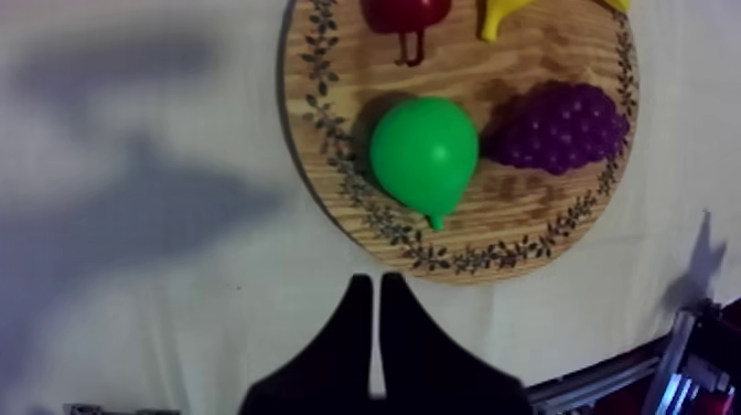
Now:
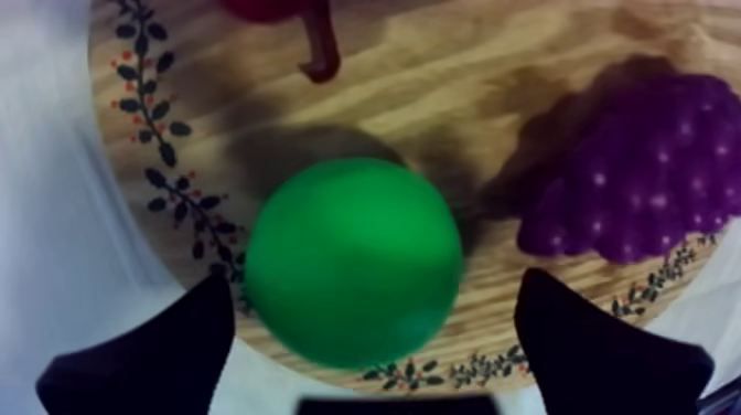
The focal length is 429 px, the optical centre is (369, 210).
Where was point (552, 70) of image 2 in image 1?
[509, 82]
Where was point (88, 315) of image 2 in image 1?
[217, 194]
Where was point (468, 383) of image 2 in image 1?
[464, 270]
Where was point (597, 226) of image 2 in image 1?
[537, 147]
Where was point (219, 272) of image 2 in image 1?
[333, 164]
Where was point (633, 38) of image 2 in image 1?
[550, 70]
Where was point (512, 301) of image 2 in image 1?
[487, 213]
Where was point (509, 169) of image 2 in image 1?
[488, 129]
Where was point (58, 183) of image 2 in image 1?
[234, 95]
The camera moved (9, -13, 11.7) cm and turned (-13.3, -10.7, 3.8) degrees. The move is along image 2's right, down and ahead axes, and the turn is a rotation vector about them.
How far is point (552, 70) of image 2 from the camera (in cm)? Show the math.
In image 1: (509, 82)
Lens distortion: too large to triangulate
Estimated depth ~ 15.4 cm
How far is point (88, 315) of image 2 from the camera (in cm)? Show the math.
In image 1: (217, 194)
Lens distortion: too large to triangulate
Estimated depth ~ 18.3 cm
